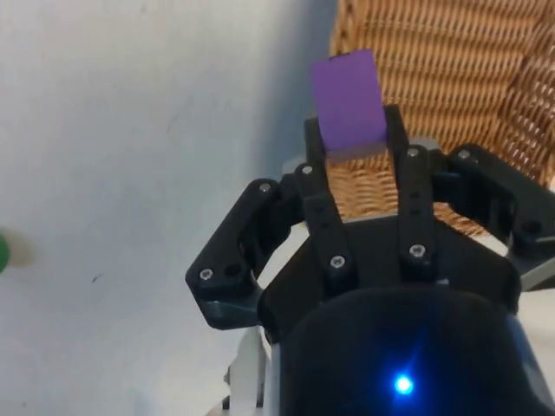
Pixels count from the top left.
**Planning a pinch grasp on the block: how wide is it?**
2.5 centimeters

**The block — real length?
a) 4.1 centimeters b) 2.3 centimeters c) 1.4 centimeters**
a) 4.1 centimeters

